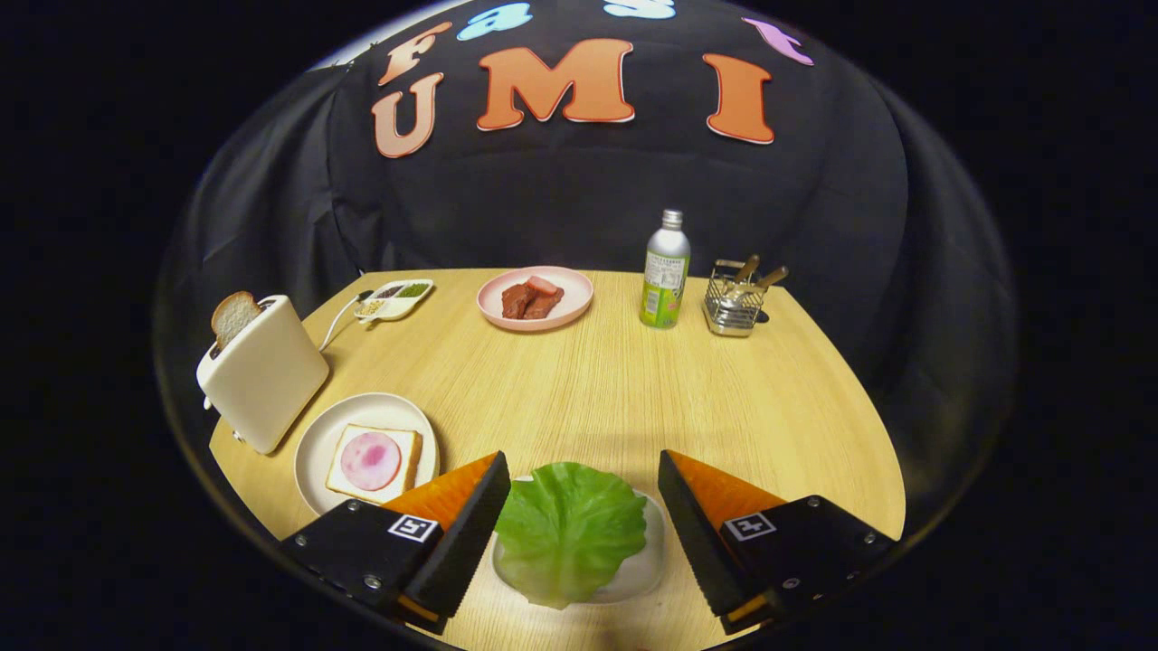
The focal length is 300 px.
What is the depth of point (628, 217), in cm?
60.1
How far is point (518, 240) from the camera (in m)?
0.702
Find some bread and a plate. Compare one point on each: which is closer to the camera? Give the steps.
Bread: at (408, 439), depth ≈ 23.3 cm
Plate: at (576, 286), depth ≈ 52.6 cm
Compare the depths: 23.3 < 52.6
Closer: bread
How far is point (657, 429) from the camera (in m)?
0.286
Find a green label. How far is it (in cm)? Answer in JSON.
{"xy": [665, 272], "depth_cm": 36.8}
